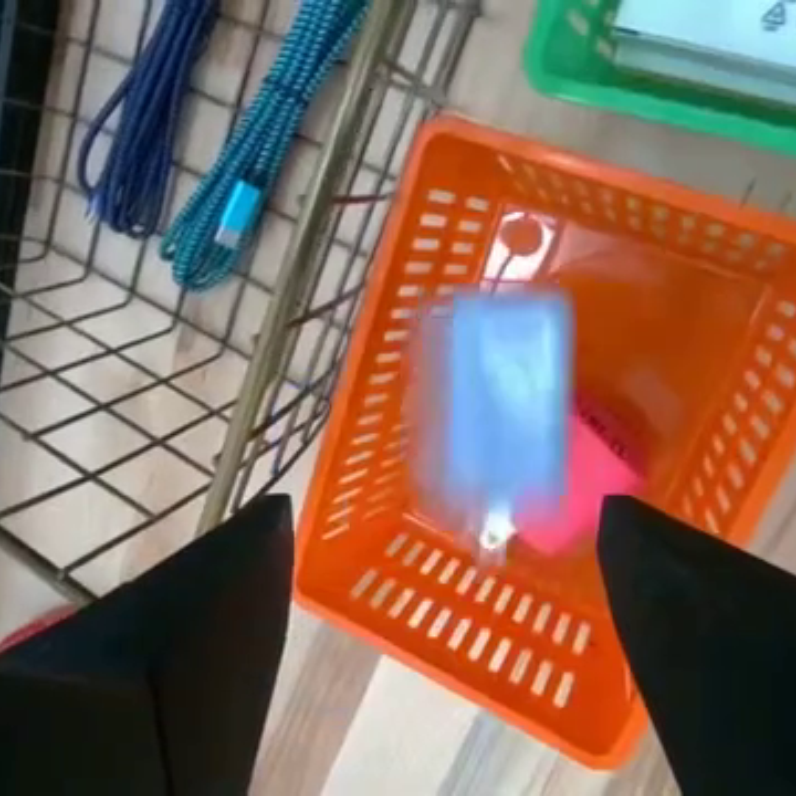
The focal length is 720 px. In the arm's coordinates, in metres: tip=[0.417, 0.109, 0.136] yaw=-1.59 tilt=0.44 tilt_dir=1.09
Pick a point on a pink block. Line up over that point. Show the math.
Pink block: pixel (600, 476)
Spot straight below the gripper: (579, 407)
Offset right in the picture ~ 0.006 m
Offset up in the picture ~ -0.022 m
Picture right, in the arm's axes = (cos(yaw), sin(yaw)) = (cos(-1.59), sin(-1.59)) = (-0.019, -1.000)
Picture up, in the arm's axes = (-sin(yaw), cos(yaw)) = (1.000, -0.019)
Move = offset right * picture right + offset up * picture up = 0.006 * (-0.019, -1.000) + (-0.022) * (1.000, -0.019) = (-0.022, -0.006) m
Target = tip + move = (0.417, 0.109) + (-0.022, -0.006) = (0.395, 0.103) m
Length of the move = sqrt((-0.022)**2 + (-0.006)**2) = 0.023 m
Lined up already (within 0.02 m)? 0.023 >= 0.02, so no
